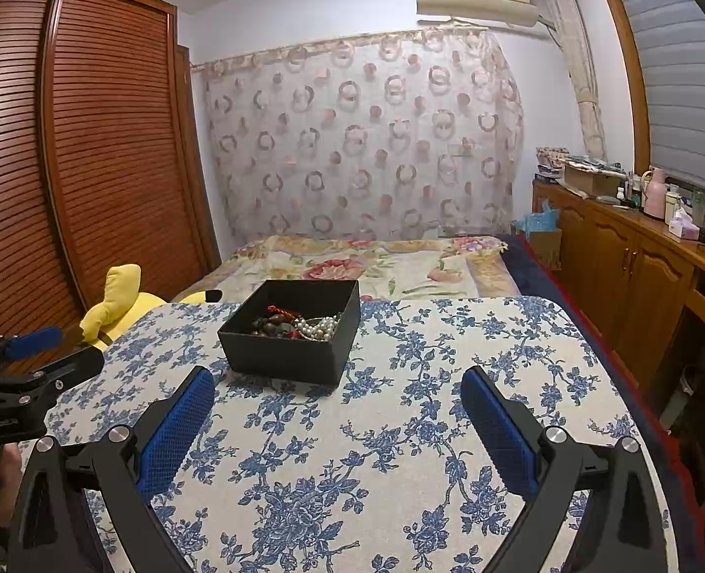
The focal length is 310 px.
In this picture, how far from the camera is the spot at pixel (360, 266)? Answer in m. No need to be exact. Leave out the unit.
1.29
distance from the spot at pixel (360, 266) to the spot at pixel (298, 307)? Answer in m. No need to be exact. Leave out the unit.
0.90
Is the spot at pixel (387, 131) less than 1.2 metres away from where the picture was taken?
No
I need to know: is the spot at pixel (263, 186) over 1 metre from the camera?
Yes
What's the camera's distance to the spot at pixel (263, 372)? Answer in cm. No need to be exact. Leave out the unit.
31
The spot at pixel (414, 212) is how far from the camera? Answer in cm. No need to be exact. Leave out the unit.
213
